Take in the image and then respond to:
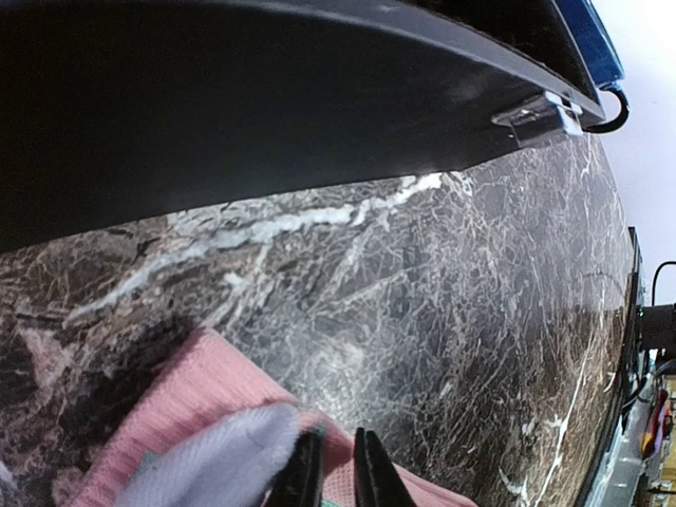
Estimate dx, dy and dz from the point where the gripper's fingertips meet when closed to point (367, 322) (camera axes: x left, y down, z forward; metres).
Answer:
(-0.011, -0.029, 0.030)

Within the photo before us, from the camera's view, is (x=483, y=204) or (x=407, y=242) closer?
(x=407, y=242)

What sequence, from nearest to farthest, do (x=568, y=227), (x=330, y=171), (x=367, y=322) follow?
(x=330, y=171), (x=367, y=322), (x=568, y=227)

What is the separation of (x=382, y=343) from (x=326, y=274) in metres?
0.033

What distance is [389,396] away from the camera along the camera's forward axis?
122mm

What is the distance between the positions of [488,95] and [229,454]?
9.9 centimetres

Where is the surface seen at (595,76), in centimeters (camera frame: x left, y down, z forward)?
(-16.2, -10.9, 16.1)

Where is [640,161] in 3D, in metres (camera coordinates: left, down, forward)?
(-0.519, -0.156, 0.435)

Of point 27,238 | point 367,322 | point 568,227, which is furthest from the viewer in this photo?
point 568,227

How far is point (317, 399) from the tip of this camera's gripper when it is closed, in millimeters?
18

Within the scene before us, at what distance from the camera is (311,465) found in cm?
7.0

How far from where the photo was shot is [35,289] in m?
0.067

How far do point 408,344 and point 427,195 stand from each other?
6.2 centimetres

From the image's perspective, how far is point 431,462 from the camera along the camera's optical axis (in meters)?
0.130

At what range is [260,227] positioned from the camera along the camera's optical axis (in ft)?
0.340

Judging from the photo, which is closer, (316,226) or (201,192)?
(201,192)

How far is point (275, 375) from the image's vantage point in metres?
0.100

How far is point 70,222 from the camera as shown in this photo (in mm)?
63

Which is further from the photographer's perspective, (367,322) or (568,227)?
(568,227)

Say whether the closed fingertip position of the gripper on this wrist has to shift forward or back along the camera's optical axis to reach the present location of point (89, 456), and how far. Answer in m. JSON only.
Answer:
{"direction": "back", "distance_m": 0.023}

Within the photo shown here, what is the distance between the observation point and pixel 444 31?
0.037 meters

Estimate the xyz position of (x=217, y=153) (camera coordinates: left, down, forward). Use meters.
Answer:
(0.019, -0.017, 0.056)

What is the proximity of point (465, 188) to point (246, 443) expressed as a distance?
0.145 meters

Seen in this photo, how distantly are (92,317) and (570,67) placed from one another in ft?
0.567

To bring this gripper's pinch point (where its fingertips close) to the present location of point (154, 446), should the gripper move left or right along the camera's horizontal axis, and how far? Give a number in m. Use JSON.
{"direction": "left", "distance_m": 0.044}

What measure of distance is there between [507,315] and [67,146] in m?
0.192

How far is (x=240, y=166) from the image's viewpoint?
68 millimetres
